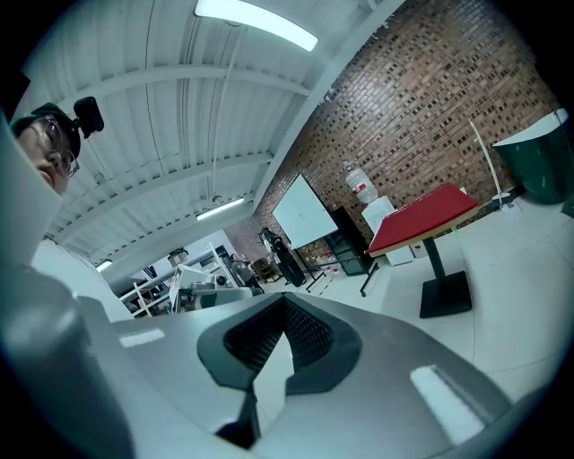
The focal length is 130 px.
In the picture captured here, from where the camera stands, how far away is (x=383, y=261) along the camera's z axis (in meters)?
1.76

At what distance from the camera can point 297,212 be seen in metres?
2.10

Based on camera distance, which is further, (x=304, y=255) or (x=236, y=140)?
(x=304, y=255)

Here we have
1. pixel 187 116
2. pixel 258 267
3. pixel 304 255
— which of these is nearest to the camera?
pixel 187 116

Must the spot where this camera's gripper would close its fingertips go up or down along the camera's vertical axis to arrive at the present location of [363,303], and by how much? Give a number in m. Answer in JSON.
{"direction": "down", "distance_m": 0.819}

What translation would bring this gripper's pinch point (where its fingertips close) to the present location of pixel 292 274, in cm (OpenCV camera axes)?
(17.4, 107.7, 299.2)

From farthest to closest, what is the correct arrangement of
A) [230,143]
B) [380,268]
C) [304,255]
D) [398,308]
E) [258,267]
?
[258,267], [304,255], [230,143], [380,268], [398,308]

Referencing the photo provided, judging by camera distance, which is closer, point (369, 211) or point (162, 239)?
point (369, 211)

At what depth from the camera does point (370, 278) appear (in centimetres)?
162.2

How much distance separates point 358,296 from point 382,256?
85.2 centimetres

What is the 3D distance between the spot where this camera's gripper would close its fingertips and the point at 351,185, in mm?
1770

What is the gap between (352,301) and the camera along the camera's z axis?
145.4cm

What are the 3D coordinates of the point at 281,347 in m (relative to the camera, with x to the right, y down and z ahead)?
(-0.060, 1.590, 1.444)

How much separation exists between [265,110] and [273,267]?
4507 mm

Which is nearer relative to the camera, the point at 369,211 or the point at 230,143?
the point at 369,211

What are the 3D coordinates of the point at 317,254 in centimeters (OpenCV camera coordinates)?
(57.9, 50.3, 244.7)

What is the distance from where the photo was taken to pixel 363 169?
1627mm

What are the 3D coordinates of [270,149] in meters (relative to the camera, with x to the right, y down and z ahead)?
(-0.343, -1.744, 2.793)

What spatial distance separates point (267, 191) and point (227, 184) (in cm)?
102.4

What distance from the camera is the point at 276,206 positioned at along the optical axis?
2458mm

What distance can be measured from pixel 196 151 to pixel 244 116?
906 mm

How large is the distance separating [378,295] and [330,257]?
3.432ft

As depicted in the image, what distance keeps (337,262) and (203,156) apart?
2.74 m

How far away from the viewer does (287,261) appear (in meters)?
3.12

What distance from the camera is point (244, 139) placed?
211.5cm

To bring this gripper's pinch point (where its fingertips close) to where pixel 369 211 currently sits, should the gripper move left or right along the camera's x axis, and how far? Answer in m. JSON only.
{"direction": "right", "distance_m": 1.014}

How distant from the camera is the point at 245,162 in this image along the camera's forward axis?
2.47 m
